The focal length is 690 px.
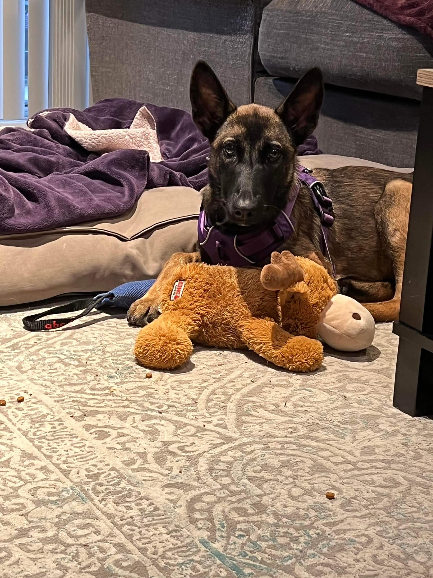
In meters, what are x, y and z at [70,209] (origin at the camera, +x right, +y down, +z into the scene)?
(-0.55, -0.30, 2.60)

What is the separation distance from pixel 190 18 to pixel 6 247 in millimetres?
2752

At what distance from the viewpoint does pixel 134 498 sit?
1474 millimetres

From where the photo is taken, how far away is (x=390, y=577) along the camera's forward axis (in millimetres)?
1275

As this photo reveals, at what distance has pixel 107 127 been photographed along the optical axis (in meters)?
3.75

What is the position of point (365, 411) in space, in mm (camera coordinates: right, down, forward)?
(409, 335, 1894)

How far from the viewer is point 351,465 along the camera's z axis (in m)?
1.63

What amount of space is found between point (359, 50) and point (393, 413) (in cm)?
212

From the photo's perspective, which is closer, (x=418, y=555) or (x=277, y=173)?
(x=418, y=555)

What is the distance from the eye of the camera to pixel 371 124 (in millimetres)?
3635

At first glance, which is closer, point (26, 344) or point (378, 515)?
point (378, 515)

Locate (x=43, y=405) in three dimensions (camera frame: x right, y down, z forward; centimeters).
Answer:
(-46, 31, 184)

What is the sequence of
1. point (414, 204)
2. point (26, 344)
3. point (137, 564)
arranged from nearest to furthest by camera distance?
point (137, 564) < point (414, 204) < point (26, 344)

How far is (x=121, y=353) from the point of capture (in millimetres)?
2191

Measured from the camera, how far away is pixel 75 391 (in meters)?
1.93

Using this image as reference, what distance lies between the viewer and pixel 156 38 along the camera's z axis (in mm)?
4914

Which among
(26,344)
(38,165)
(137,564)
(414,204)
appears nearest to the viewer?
(137,564)

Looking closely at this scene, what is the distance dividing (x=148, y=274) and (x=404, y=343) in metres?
1.16

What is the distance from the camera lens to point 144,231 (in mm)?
2738

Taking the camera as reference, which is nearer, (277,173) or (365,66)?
(277,173)

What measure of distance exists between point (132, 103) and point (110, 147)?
2.50ft

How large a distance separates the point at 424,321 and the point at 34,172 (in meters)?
1.88

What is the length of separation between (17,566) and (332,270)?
1734 mm
